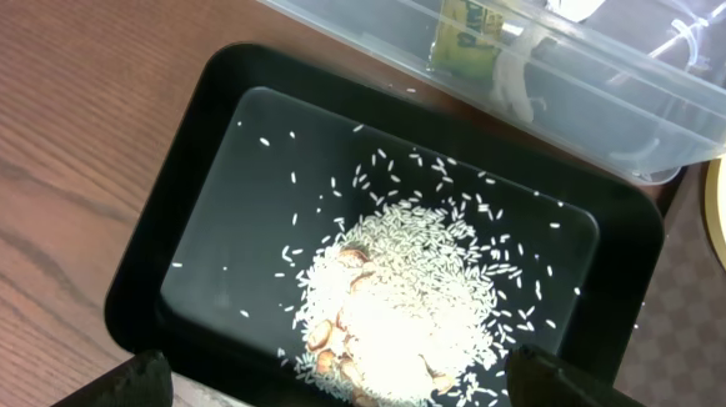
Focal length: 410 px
Operator: Looking at the image, does the black tray near (220, 231) sit to the right of the end effector? (yes/no)
Robot: no
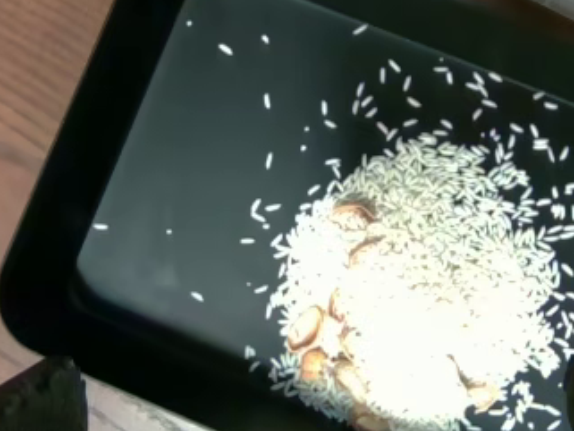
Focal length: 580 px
Operator: Looking at the image, does the black tray near (95, 285) sit to the right of the end effector? (yes/no)
Robot: no
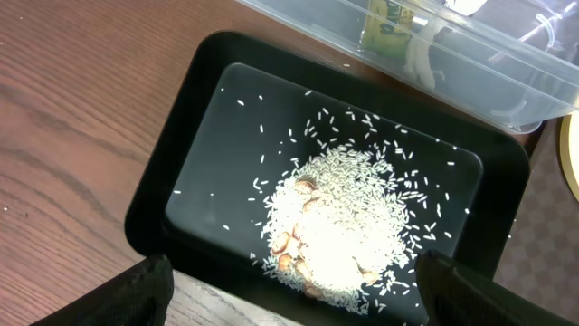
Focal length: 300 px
Operator: Looking at the image, does the black tray near (210, 167) sit to the right of the end effector? (yes/no)
Robot: no
